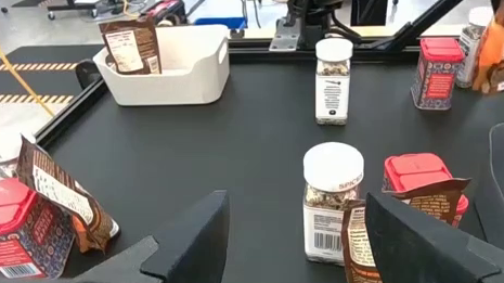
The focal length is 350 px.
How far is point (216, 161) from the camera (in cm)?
44.6
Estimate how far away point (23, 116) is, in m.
2.35
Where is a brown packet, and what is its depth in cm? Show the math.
Pixel: (42, 175)
Edges: (20, 148), (106, 246)
Apparent size = √((106 − 20)² + (246 − 148)²) = 130 px
True size ≈ 11.9 cm
Distance = focal length × true size / apparent size = 350 × 11.9 / 130 = 32.0 cm
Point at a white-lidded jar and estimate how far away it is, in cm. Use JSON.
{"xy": [334, 162], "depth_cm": 26.6}
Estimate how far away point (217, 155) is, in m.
0.45
